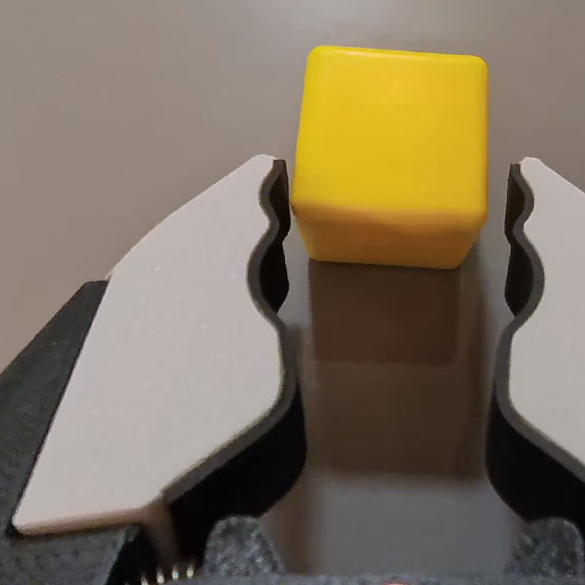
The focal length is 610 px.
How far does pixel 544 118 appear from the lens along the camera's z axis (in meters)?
0.165

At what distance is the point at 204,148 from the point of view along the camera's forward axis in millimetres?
176

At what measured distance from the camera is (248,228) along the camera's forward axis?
10.7 centimetres

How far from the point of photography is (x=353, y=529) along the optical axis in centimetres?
15.1

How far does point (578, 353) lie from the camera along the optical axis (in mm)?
76

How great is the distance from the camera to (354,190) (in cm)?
12.3

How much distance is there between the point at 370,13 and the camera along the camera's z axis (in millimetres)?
178
